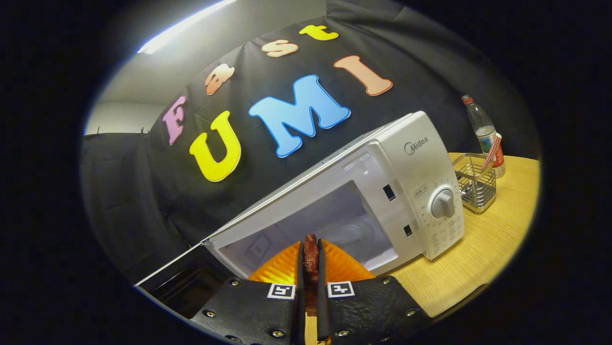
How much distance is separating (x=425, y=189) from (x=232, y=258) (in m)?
0.315

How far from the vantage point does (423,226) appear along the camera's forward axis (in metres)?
0.142

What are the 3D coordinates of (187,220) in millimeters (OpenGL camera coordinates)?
(-705, -314, -697)

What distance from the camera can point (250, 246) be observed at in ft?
0.987

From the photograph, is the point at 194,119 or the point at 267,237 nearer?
the point at 267,237

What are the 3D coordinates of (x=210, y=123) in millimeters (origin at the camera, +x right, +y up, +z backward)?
(-487, 292, -665)

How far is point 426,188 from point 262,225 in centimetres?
19.3

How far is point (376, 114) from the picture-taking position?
1.755 feet

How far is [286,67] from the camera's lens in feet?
1.954

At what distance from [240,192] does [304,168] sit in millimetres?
300

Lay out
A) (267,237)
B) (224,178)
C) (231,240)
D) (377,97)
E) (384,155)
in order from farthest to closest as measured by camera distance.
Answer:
1. (224,178)
2. (377,97)
3. (267,237)
4. (231,240)
5. (384,155)

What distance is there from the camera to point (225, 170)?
644mm

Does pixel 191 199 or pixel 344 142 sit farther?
pixel 191 199

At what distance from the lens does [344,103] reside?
555 millimetres

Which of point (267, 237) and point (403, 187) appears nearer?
point (403, 187)

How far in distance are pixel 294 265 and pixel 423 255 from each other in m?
0.230

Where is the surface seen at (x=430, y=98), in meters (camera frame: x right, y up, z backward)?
(0.560, 0.399, -0.472)

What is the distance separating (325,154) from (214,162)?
1.666ft

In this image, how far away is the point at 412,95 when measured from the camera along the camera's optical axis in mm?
497

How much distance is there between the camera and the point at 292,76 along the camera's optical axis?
1.934 ft

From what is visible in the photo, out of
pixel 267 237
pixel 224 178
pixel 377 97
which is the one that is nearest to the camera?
pixel 267 237

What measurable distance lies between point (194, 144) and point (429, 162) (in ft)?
3.051

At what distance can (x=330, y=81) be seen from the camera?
22.11 inches
